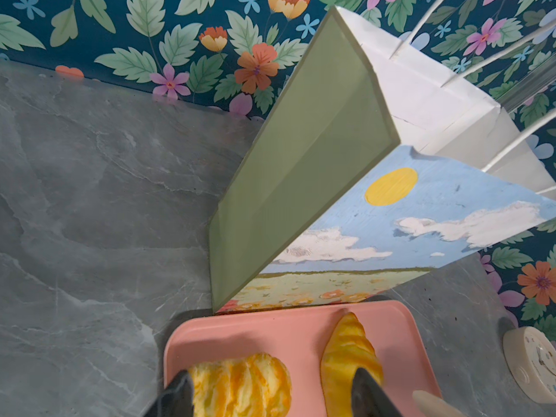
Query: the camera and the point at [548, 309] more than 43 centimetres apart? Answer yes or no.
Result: Yes
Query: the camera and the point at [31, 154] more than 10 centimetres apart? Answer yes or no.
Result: Yes
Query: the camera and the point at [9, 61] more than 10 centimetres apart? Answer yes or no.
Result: Yes
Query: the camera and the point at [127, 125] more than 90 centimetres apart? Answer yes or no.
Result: No
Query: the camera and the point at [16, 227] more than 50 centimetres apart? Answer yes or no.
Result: No
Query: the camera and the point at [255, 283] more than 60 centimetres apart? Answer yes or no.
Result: No
